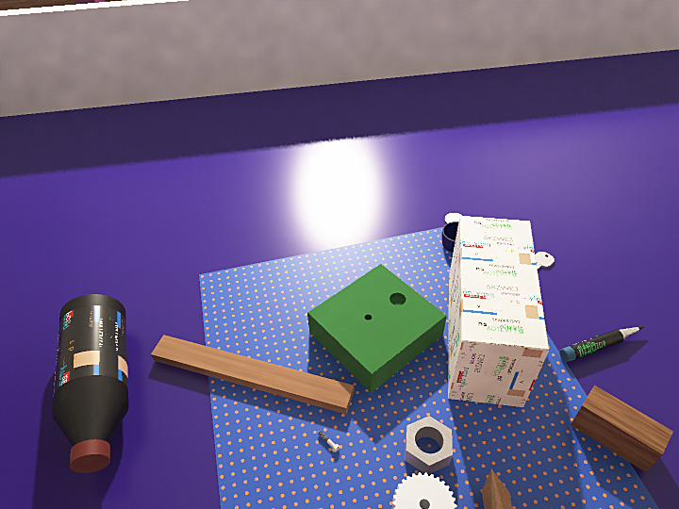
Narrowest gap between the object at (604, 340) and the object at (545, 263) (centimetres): 10.0
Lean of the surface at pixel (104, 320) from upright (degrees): 53
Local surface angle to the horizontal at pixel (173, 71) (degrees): 90
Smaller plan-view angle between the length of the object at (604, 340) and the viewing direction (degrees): 71
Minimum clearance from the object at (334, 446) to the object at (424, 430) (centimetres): 5.7
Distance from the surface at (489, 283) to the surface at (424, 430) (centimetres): 14.2
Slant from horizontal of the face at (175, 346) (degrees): 0
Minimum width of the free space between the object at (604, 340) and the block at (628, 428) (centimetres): 4.3
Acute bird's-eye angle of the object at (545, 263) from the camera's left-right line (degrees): 44
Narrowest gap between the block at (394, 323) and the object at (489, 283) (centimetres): 0.5
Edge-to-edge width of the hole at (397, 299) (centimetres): 1.7
